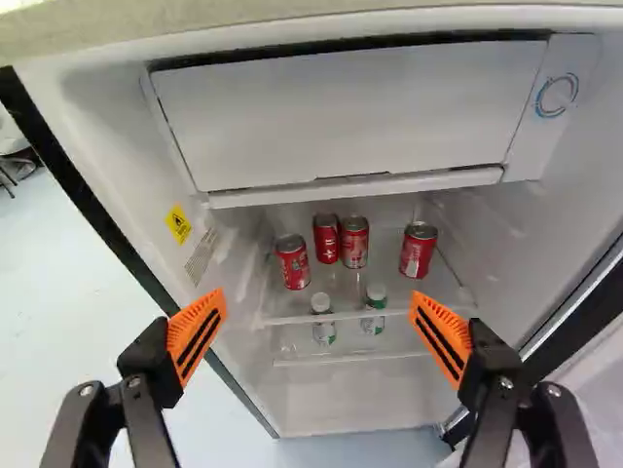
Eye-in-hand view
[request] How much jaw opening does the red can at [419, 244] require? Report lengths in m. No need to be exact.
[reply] 0.05 metres
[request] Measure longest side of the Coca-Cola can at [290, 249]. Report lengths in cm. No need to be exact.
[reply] 11 centimetres
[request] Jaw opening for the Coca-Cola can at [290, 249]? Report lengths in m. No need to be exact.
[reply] 0.05 metres
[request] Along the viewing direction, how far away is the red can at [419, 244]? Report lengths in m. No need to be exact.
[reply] 0.41 metres
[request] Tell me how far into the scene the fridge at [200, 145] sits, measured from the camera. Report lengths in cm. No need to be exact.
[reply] 22 centimetres
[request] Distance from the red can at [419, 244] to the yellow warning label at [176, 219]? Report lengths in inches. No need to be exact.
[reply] 14 inches
